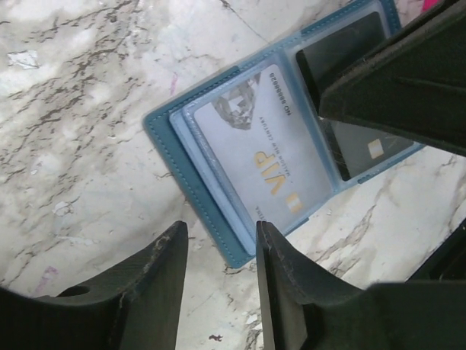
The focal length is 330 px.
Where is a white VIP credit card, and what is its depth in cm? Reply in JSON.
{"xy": [250, 123], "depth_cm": 18.6}
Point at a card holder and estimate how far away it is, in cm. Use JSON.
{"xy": [261, 159], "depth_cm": 19.2}
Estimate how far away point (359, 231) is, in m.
0.240
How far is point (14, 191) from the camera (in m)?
0.150
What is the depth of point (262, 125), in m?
0.188
